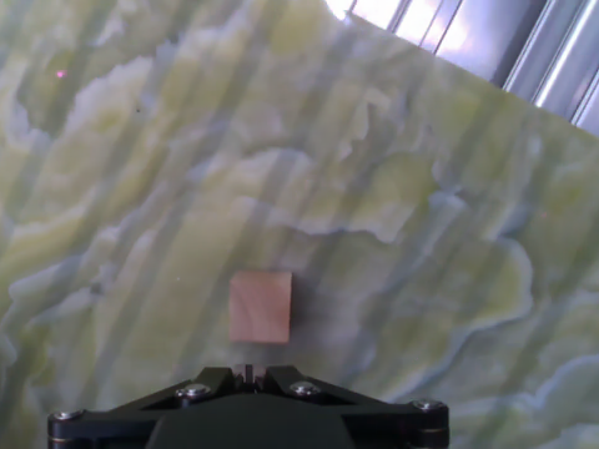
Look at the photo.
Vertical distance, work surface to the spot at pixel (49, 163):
0 millimetres
